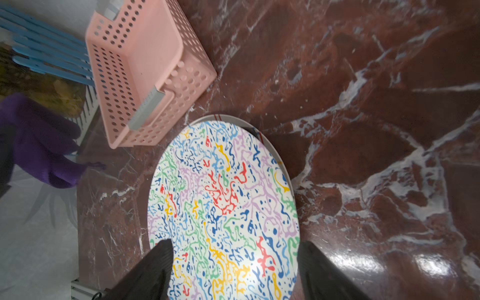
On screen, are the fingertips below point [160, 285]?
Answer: No.
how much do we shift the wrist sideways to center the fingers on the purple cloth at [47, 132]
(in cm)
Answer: The lateral shift required before the jaws line up with the purple cloth at [47, 132] is 32.2cm left.
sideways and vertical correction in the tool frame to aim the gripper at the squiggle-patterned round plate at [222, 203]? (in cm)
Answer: The in-plane displacement from the gripper axis to the squiggle-patterned round plate at [222, 203] amounts to 2.2cm left and 7.0cm down.
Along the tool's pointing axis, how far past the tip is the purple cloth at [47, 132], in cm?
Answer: In the pointing direction, the distance still to close between the jaws and the purple cloth at [47, 132] is 20.2cm.
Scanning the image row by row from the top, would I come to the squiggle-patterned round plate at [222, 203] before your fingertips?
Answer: Yes.
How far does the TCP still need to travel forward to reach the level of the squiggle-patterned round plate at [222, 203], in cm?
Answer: Measured along the approach axis, the fingertips are short of the squiggle-patterned round plate at [222, 203] by 10.9cm.
